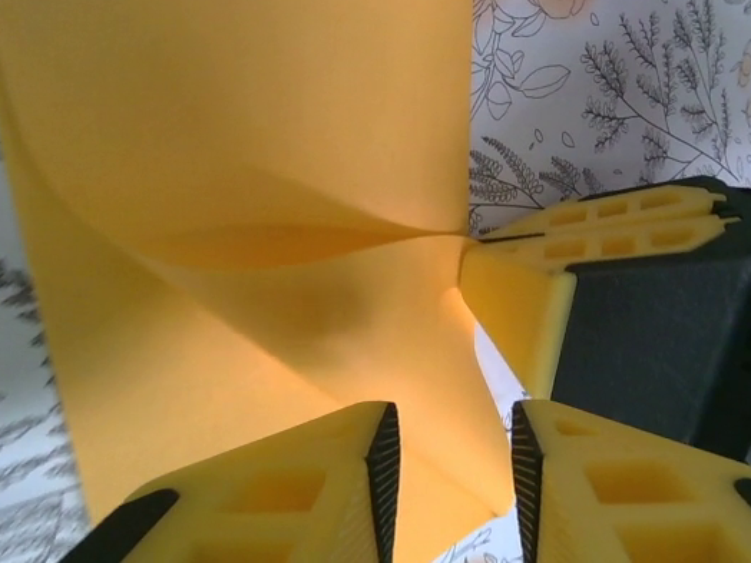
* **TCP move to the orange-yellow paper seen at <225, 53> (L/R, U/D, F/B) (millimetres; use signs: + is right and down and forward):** [-44, -54, 39]
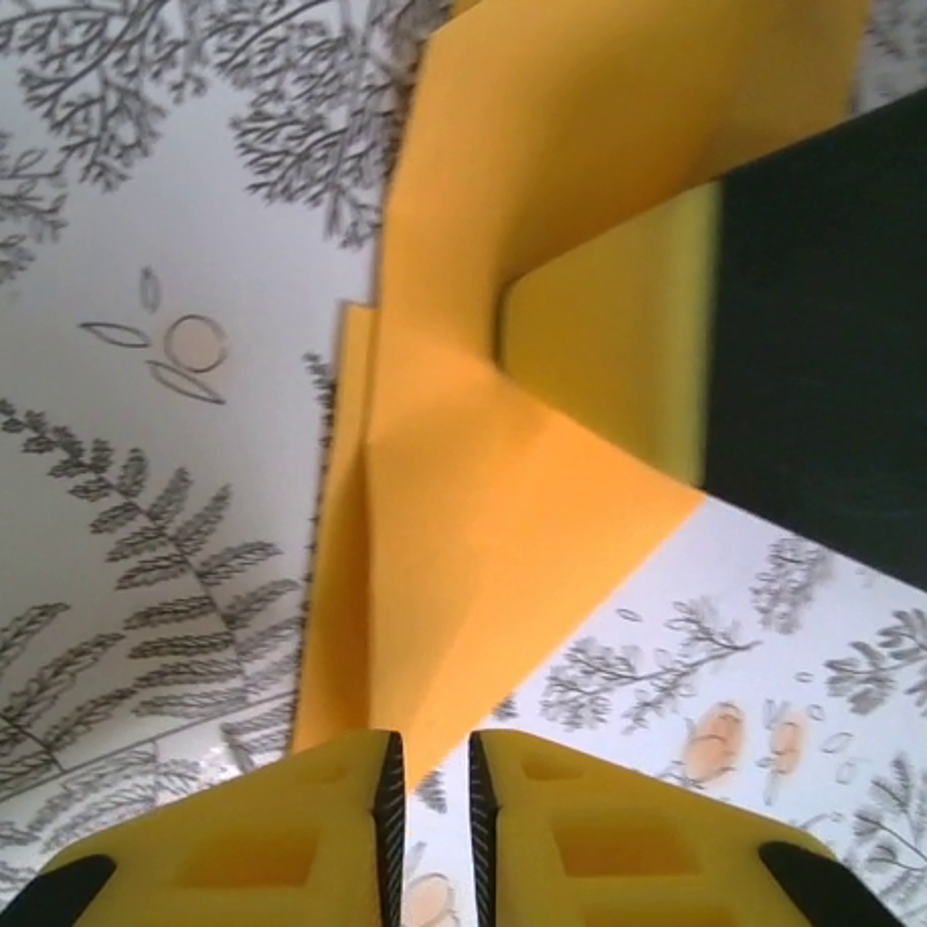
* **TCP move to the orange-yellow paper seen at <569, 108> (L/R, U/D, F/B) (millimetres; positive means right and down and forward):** [21, -70, 67]
